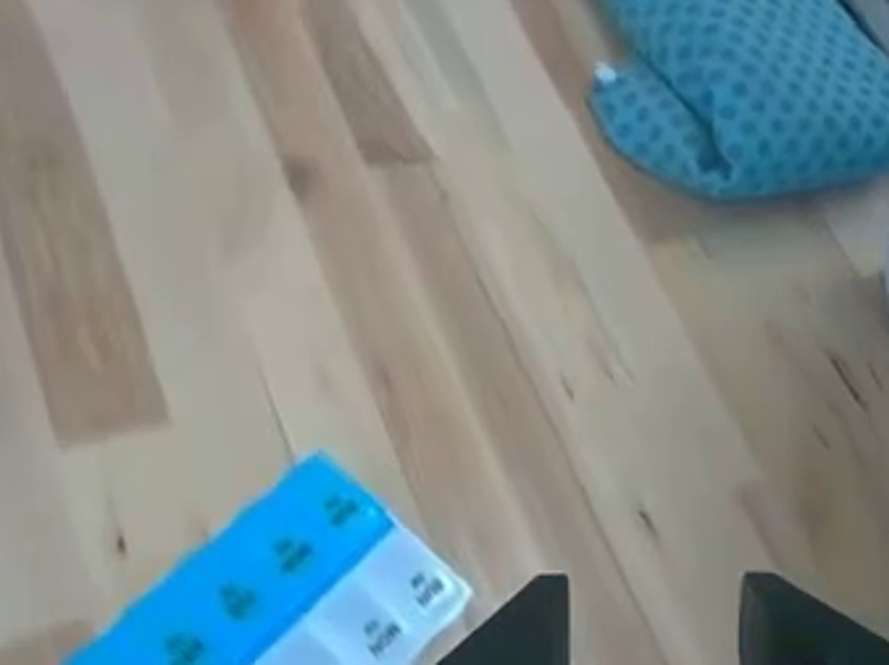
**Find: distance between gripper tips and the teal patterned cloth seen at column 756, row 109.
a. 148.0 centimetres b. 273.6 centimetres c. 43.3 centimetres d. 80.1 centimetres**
c

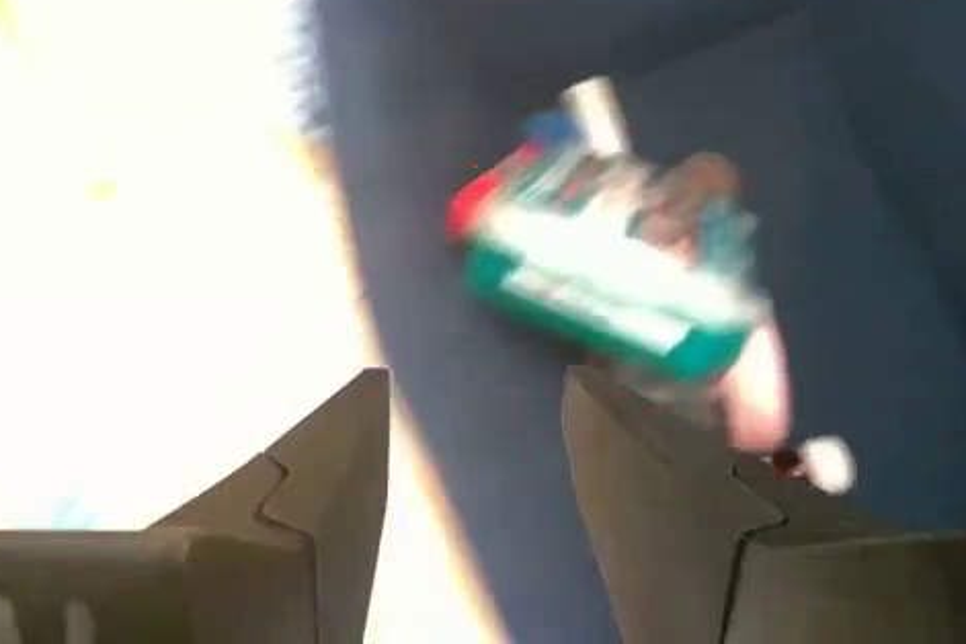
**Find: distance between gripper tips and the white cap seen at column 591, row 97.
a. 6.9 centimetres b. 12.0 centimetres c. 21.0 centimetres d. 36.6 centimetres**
d

